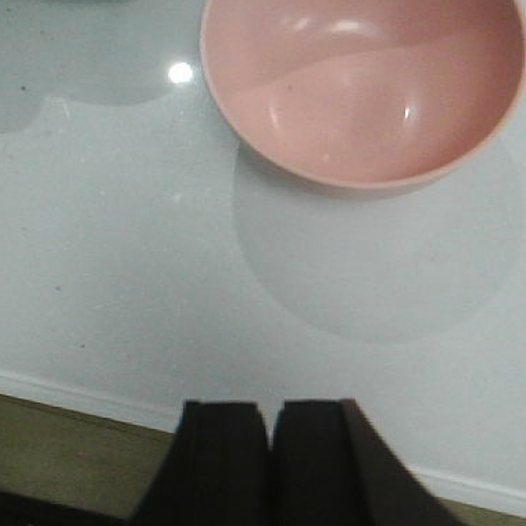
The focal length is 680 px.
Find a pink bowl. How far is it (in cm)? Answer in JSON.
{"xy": [365, 68], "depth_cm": 32.5}
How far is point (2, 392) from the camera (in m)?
0.300
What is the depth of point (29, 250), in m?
0.317
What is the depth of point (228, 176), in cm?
32.9
